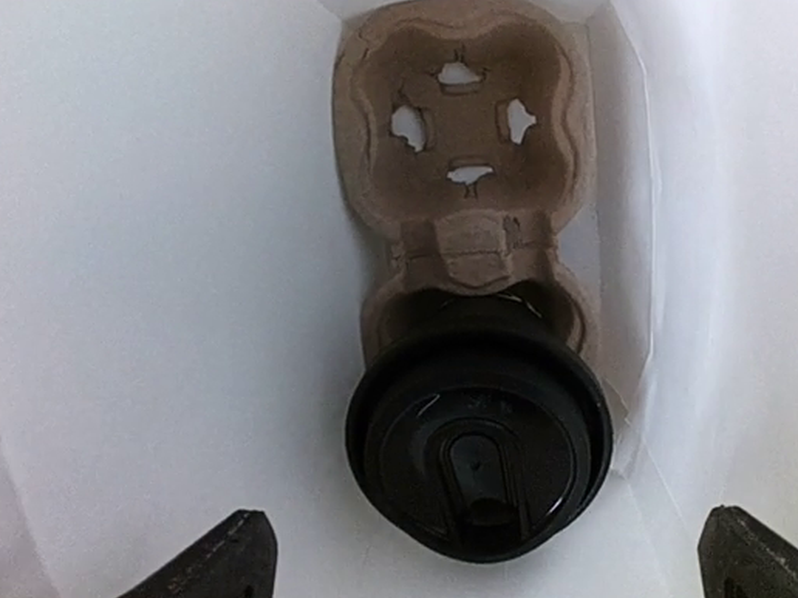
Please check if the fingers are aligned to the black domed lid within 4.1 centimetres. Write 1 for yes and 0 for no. 1
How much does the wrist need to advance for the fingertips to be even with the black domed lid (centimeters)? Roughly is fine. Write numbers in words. Six centimetres.
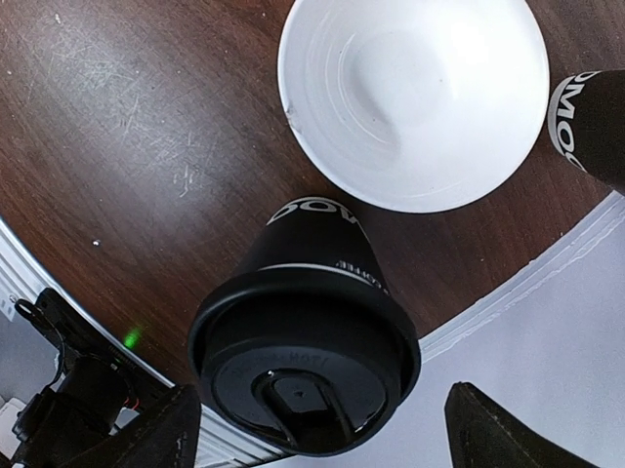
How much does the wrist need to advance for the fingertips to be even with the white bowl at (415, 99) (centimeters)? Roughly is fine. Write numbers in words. Eleven centimetres.
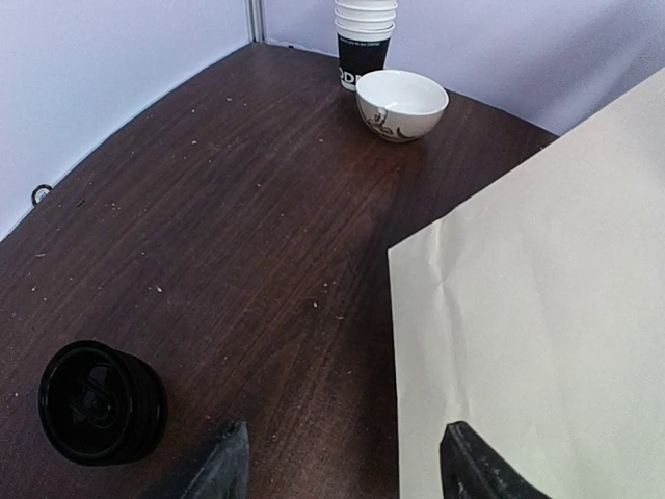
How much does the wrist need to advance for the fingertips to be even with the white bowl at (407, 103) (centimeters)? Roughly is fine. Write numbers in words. Forty-three centimetres.
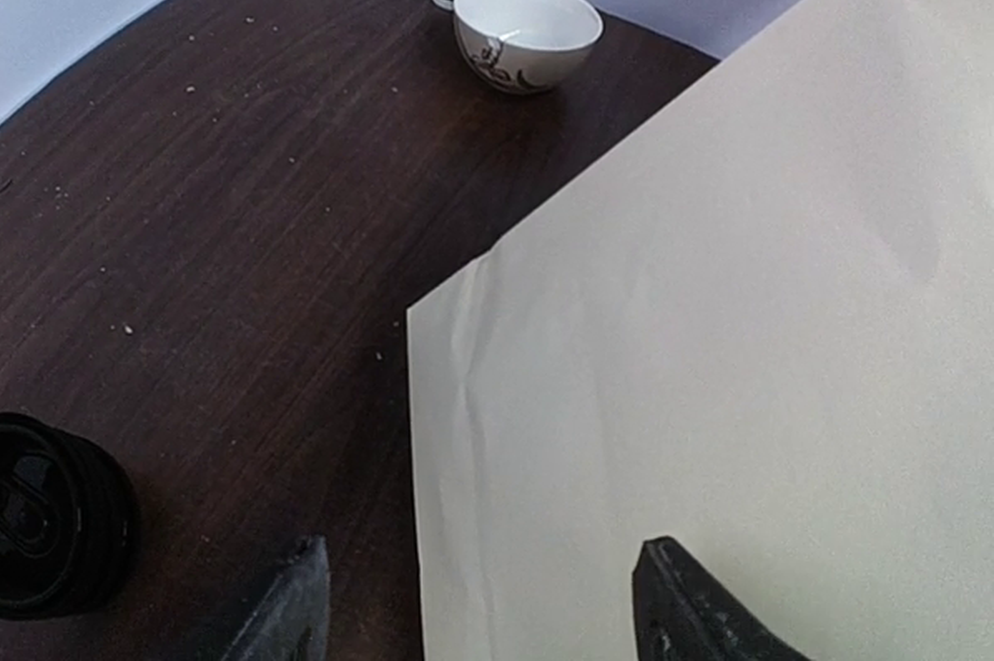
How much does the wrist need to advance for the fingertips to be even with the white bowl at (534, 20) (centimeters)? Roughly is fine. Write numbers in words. Forty-three centimetres.
